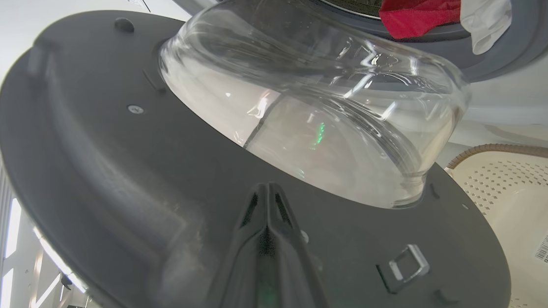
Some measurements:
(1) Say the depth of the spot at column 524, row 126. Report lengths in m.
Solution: 0.306
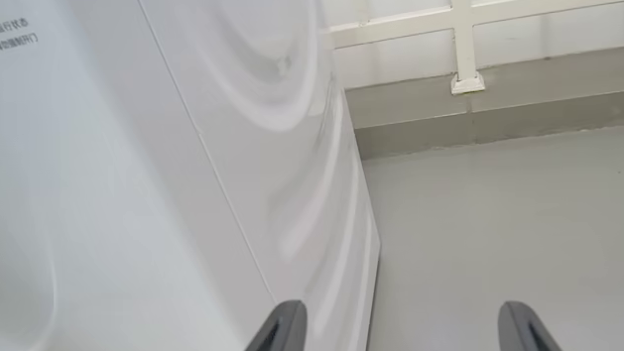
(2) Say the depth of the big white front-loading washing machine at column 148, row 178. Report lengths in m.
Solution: 0.246
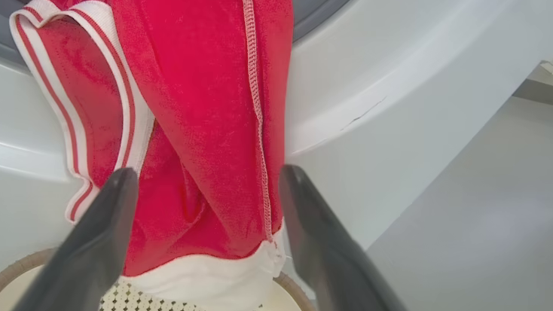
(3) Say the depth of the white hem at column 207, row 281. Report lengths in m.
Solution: 0.274
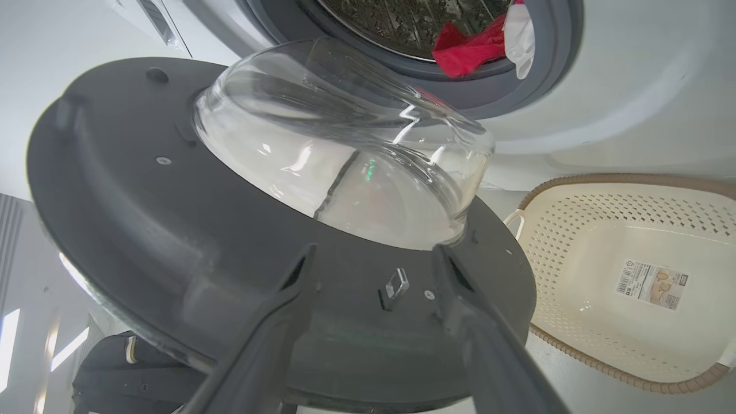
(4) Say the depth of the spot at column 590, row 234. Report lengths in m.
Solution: 0.453
